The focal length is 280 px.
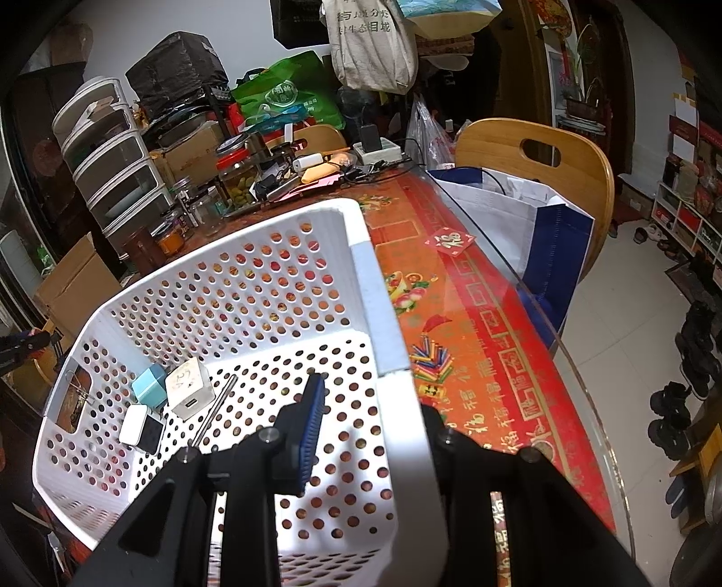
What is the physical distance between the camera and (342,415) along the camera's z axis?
0.194 metres

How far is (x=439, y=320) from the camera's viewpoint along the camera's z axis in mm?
246

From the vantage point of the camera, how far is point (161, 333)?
234 millimetres

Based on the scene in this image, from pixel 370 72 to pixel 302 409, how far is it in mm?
826

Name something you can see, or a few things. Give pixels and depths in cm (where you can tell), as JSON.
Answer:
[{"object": "binder clip", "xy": [79, 391]}, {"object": "thin metal rod", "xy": [215, 409], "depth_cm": 21.8}, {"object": "light blue box", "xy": [149, 385], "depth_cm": 22.2}, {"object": "white charger cube", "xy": [190, 389], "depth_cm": 21.4}, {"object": "wooden chair", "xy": [537, 154], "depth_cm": 146.9}]

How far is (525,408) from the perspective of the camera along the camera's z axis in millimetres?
168

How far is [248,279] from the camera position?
0.682 feet

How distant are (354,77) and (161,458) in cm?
91.1

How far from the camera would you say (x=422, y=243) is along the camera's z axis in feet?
1.100

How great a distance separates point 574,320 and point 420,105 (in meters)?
1.075

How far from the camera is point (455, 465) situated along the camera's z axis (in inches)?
2.57

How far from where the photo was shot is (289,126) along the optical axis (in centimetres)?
87.3

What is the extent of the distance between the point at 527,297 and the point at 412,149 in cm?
64.7

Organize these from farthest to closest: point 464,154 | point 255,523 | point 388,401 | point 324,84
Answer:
1. point 324,84
2. point 464,154
3. point 388,401
4. point 255,523

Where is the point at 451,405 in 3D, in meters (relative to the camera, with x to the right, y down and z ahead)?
(0.069, 0.070, 0.189)

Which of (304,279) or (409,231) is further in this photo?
(409,231)

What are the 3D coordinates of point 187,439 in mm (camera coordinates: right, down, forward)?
(-158, 119, 202)

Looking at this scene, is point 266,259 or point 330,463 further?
point 266,259
